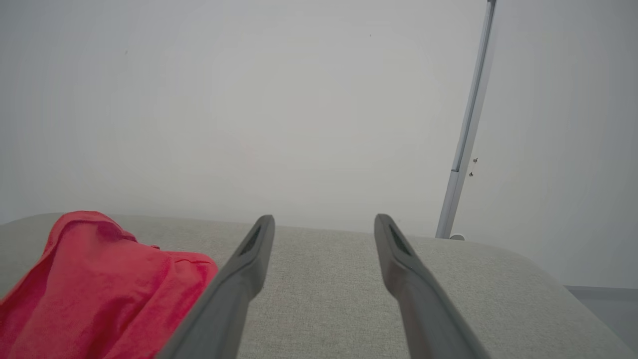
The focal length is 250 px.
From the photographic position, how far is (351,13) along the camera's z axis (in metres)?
0.519

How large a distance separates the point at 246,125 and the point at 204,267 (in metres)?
0.378

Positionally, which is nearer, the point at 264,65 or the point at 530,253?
the point at 264,65

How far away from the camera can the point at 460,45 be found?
1.761 ft

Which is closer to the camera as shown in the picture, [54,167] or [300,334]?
[300,334]

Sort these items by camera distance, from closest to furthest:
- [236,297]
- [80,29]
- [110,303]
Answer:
1. [236,297]
2. [110,303]
3. [80,29]

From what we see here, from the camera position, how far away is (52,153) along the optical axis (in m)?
0.630

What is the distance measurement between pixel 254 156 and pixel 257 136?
0.170ft

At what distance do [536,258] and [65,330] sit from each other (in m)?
1.034

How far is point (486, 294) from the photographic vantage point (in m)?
0.335

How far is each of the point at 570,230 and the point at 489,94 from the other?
1.636 ft

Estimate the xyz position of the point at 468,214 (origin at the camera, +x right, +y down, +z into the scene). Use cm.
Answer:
(42.8, 10.1, 70.2)

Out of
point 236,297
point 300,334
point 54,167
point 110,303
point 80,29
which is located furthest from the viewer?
point 54,167

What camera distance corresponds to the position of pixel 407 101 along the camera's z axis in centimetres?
57.3

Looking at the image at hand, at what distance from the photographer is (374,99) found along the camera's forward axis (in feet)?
1.880

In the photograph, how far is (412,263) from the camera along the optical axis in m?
0.074

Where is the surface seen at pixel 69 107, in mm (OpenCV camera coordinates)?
(-617, -176, 590)

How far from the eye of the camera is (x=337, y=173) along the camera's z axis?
627 mm

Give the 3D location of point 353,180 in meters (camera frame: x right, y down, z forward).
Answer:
(0.090, 0.004, 0.632)

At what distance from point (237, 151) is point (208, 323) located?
0.586 metres

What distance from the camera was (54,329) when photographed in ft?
0.582

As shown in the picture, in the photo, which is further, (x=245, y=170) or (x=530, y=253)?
(x=530, y=253)

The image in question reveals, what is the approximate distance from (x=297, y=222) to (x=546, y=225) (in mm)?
720
